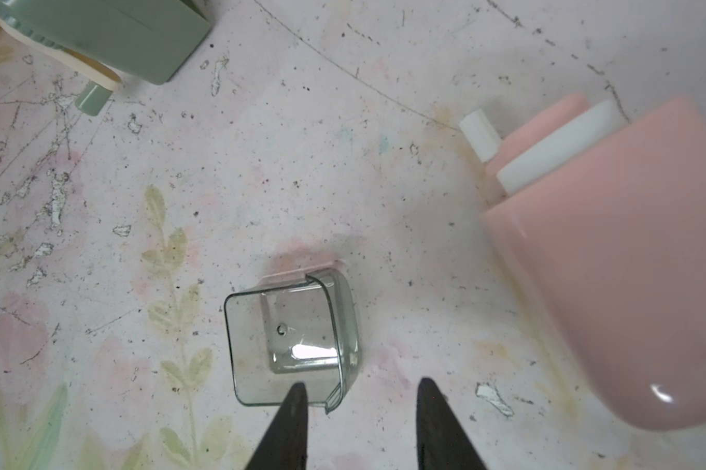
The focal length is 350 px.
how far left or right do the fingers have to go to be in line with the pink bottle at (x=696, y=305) right by 2.9 in
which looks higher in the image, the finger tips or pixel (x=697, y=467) the finger tips
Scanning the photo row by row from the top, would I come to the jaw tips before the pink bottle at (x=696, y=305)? no
